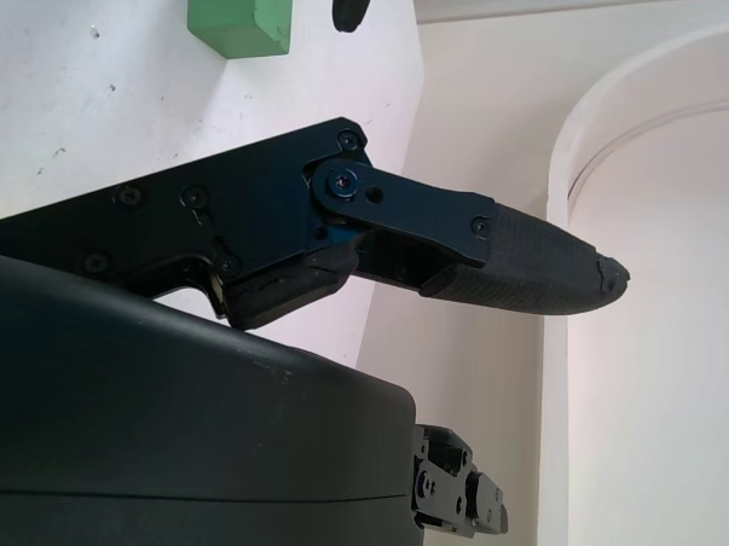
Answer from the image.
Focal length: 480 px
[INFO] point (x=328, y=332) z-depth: 0.536 meters
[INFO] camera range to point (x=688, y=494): 0.598 meters
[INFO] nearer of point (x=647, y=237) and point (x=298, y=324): Point (x=298, y=324)
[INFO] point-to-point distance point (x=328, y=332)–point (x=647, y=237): 0.607 meters
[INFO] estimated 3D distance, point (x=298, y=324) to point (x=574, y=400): 0.466 meters
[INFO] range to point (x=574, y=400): 0.698 meters
